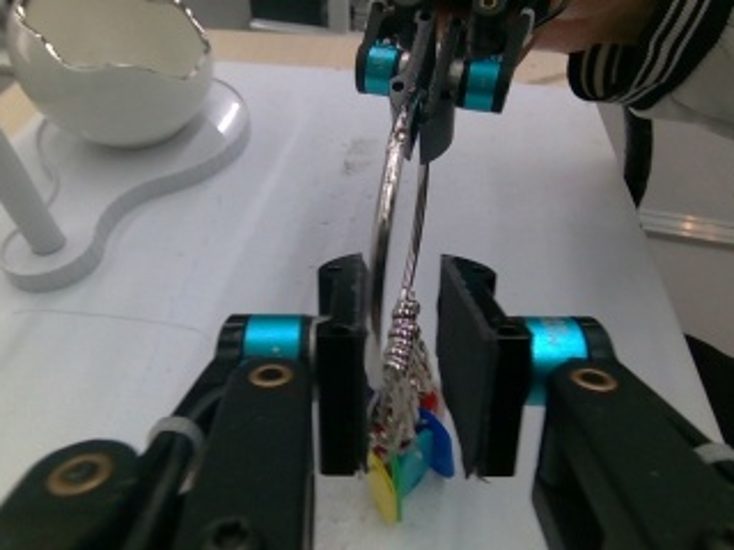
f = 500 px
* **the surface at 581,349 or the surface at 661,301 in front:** the surface at 581,349
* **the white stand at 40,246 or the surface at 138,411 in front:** the surface at 138,411
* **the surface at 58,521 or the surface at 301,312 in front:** the surface at 58,521
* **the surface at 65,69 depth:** 0.306 m
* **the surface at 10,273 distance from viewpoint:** 0.298 m
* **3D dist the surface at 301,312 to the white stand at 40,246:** 0.169 m
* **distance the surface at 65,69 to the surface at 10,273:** 0.132 m
